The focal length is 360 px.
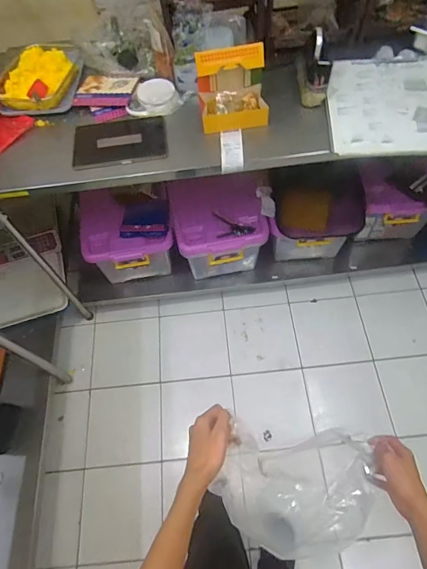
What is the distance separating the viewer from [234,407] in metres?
1.48

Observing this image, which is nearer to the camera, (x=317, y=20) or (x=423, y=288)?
(x=317, y=20)

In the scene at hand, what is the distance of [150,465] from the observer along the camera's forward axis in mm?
1425

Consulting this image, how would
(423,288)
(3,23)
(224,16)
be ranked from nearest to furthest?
(224,16)
(3,23)
(423,288)

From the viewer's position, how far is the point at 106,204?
1.45 meters

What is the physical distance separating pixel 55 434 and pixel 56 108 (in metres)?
1.13

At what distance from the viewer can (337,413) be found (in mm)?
1467

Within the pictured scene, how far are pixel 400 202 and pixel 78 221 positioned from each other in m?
1.28

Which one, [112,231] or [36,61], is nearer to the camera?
[36,61]

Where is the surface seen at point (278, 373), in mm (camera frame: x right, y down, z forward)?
(270, 371, 1517)

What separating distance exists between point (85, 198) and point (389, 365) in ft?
4.63

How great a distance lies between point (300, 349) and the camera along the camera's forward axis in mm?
1570

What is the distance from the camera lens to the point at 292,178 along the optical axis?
144.4 cm

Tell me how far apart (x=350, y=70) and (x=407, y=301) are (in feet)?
3.34

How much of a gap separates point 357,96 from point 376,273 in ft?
2.97

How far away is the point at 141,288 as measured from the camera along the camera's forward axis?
1.62 meters

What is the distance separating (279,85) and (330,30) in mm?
263

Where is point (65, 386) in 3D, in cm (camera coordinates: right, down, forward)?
(-58.7, 40.5, 144.4)

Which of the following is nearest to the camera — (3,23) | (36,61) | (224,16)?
(224,16)

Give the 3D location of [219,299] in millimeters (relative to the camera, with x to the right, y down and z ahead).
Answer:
(25, 69, 1671)

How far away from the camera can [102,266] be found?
5.078ft

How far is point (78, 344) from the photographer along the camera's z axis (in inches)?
60.20

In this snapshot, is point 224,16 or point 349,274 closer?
point 224,16
